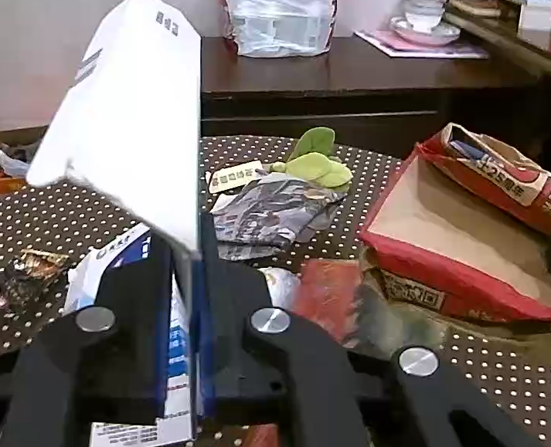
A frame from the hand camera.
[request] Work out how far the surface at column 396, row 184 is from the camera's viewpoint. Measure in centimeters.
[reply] 19.3
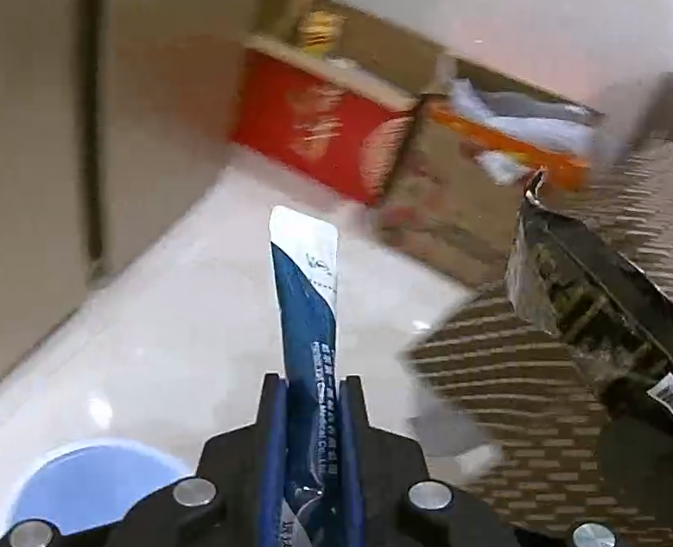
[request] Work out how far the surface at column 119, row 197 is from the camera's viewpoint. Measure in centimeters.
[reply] 86.5
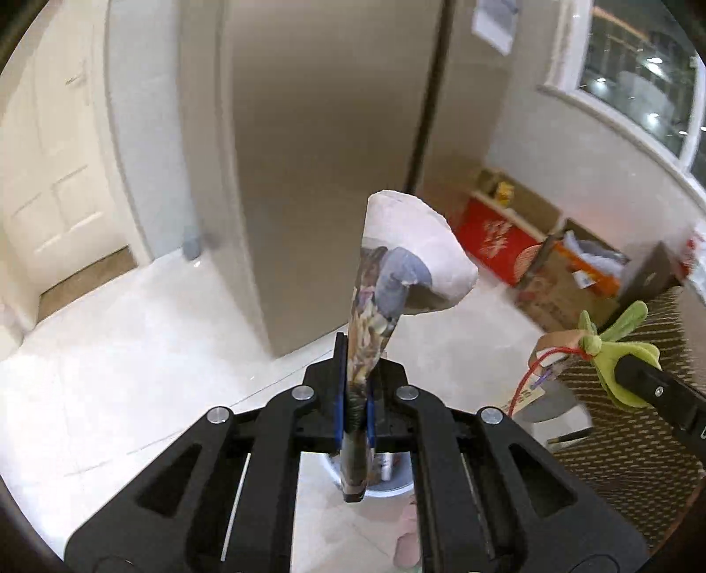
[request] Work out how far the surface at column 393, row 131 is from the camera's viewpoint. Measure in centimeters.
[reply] 50.6
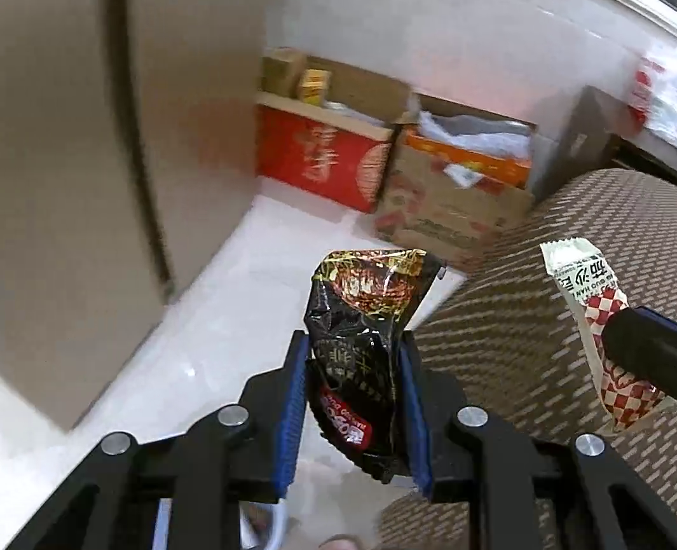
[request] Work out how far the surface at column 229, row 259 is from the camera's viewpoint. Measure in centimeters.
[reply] 108.2
